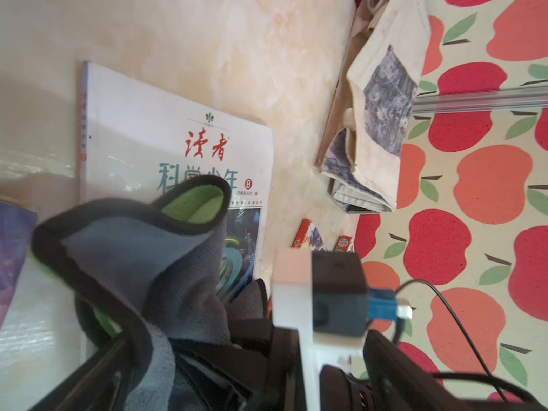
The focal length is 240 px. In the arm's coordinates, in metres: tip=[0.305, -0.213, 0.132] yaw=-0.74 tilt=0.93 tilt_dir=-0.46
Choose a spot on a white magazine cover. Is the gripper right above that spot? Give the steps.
White magazine cover: pixel (154, 139)
Going straight down, the gripper lands at: (119, 257)
Error right in the picture ≈ 0.035 m
Error up in the picture ≈ 0.076 m
Picture right, in the arm's axes = (cos(yaw), sin(yaw)) = (cos(-0.74), sin(-0.74)) = (0.738, -0.674)
Picture up, in the arm's axes = (-sin(yaw), cos(yaw)) = (0.674, 0.738)
Move = error right × picture right + error up × picture up = 0.035 × (0.738, -0.674) + 0.076 × (0.674, 0.738) = (0.077, 0.032) m
Target = tip + move = (0.305, -0.213) + (0.077, 0.032) = (0.382, -0.181) m
Length of the move = √(0.077² + 0.032²) = 0.083 m
Lined up (within 0.02 m)? 0.083 ≥ 0.02, so no
